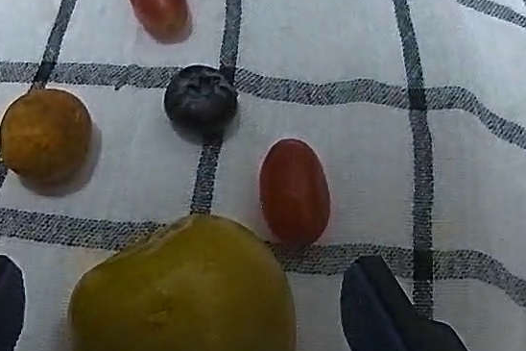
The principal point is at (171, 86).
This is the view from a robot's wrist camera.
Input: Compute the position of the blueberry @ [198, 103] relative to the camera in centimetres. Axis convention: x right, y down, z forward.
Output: [0.5, 0.0, 16.8]
